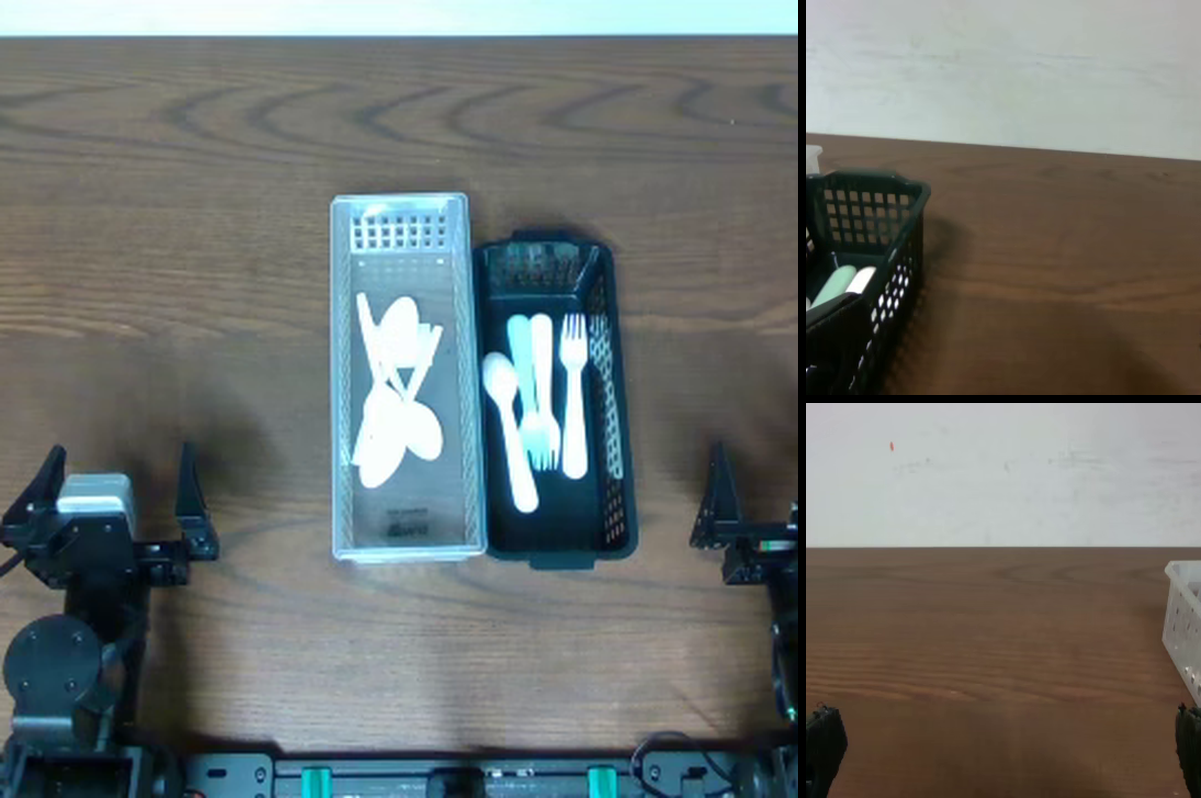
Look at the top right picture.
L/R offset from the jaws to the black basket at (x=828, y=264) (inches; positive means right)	-8
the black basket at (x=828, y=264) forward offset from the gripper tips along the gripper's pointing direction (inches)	9
